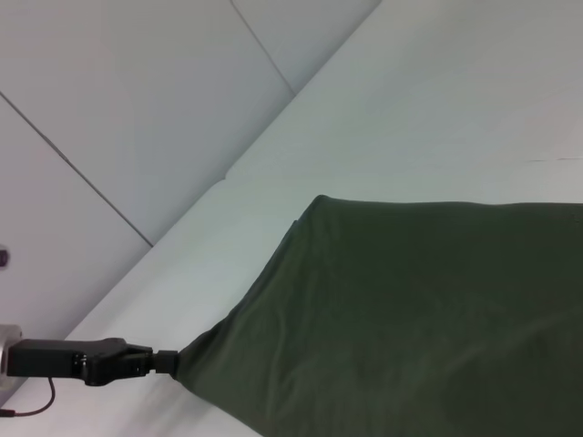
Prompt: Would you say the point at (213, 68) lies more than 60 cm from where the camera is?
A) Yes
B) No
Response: A

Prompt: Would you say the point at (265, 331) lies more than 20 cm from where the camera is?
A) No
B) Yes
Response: B

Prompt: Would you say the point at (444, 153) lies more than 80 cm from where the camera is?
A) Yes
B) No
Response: B

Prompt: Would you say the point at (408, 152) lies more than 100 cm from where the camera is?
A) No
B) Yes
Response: A

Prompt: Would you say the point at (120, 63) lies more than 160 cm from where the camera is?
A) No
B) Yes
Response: A

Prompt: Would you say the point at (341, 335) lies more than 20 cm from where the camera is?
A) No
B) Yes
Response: B

